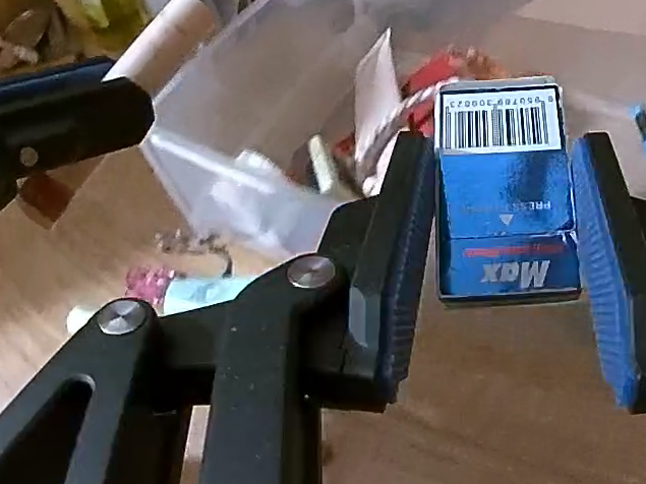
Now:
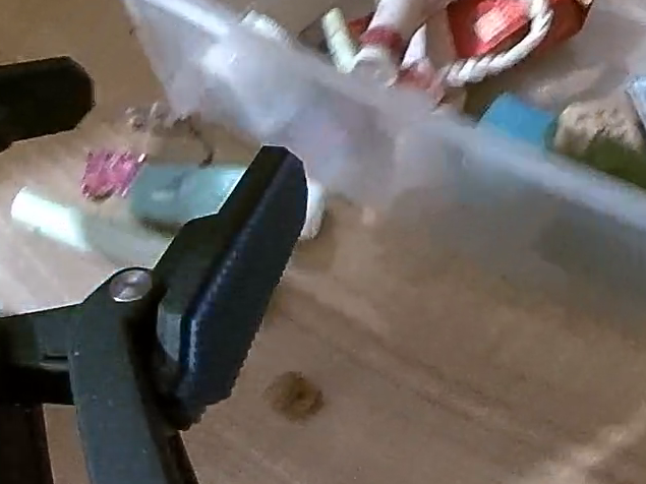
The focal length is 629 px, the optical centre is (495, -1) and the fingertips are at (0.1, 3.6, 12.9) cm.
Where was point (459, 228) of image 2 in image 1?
[434, 303]
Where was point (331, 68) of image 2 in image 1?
[315, 189]
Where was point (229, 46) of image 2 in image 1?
[232, 178]
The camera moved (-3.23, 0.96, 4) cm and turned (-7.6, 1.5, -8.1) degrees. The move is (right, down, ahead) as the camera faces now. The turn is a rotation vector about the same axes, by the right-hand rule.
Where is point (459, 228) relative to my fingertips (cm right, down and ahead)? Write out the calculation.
Match in image 1: (434, 303)
Lens distortion: too large to triangulate
Depth by eye ≈ 18.0 cm
Right of the camera ≈ -1.1 cm
Down from the camera ≈ 6.9 cm
Offset = (right, down, depth) - fingertips = (-1.1, 6.9, 18.0) - (0.1, 3.6, 12.9) = (-1.2, 3.3, 5.1) cm
Between the fingers? no
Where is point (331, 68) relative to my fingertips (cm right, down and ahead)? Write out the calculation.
Match in image 1: (315, 189)
Lens distortion: too large to triangulate
Depth by eye ≈ 15.8 cm
Right of the camera ≈ -4.3 cm
Down from the camera ≈ 1.8 cm
Offset = (right, down, depth) - fingertips = (-4.3, 1.8, 15.8) - (0.1, 3.6, 12.9) = (-4.4, -1.8, 2.9) cm
Between the fingers? no
